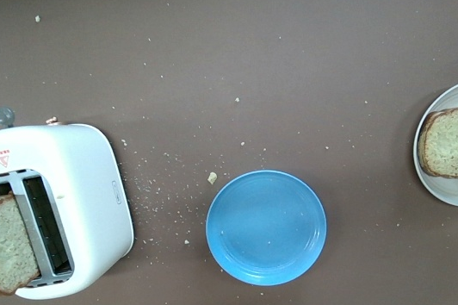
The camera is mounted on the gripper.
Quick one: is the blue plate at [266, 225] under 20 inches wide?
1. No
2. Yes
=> 2.
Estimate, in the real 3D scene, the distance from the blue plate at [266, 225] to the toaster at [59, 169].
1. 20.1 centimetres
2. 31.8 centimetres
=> 2.
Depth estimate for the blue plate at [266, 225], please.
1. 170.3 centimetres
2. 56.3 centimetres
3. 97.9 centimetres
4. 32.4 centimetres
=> 2.
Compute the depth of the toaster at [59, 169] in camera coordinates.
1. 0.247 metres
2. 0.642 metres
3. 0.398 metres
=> 3.
